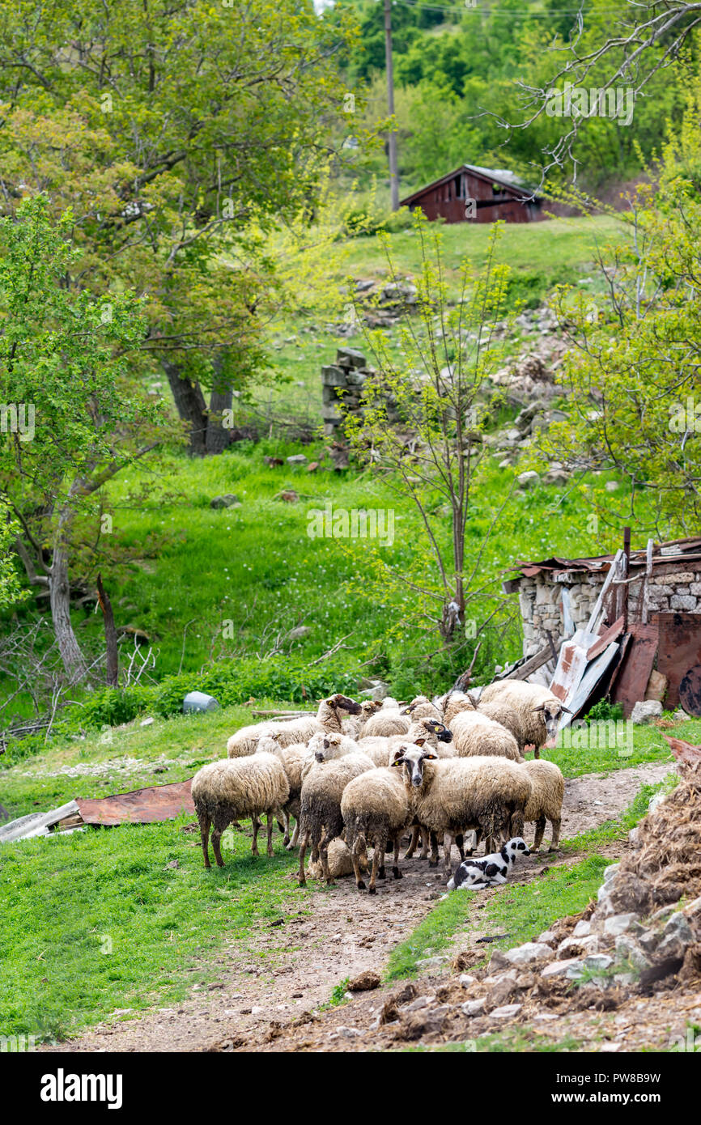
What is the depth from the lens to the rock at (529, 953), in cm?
1250.0
